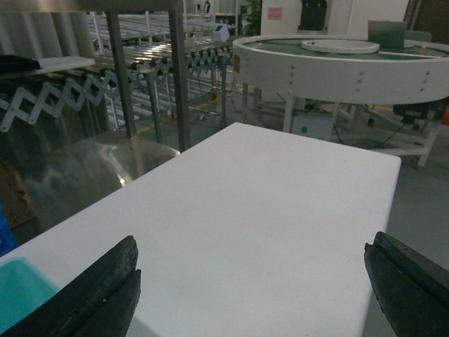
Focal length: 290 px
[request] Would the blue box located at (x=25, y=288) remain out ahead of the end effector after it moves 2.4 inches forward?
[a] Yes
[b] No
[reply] a
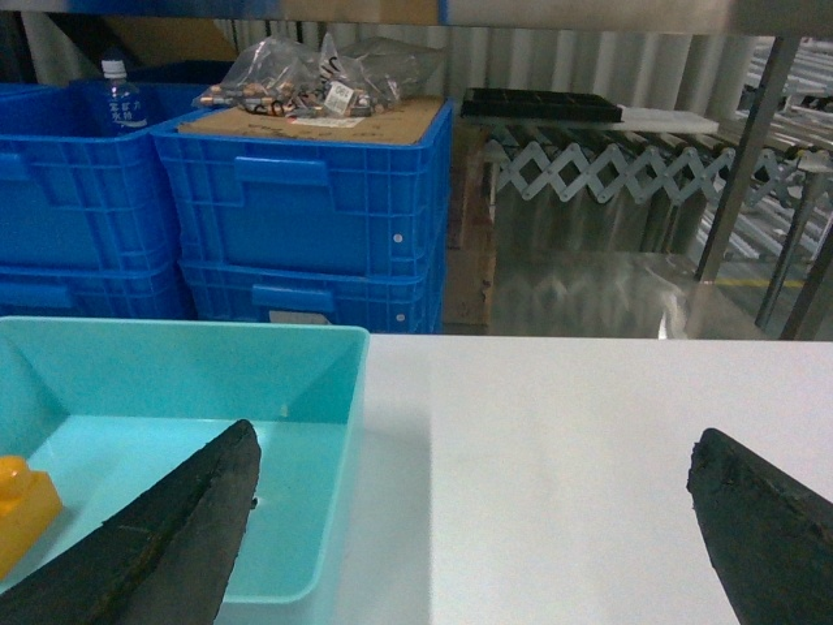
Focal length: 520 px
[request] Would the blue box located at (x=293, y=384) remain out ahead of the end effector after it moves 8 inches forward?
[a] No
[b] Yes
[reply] b
